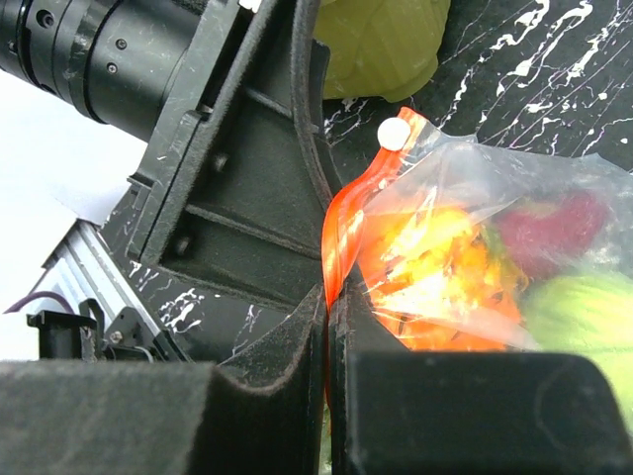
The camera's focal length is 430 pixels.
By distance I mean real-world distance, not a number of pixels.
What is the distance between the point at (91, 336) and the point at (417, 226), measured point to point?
377 millimetres
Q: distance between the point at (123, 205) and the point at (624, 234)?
633 millimetres
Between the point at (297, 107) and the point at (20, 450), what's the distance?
120 millimetres
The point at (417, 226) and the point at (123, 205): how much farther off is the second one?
506 millimetres
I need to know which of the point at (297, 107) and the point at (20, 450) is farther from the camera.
the point at (297, 107)
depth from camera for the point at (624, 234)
300 millimetres
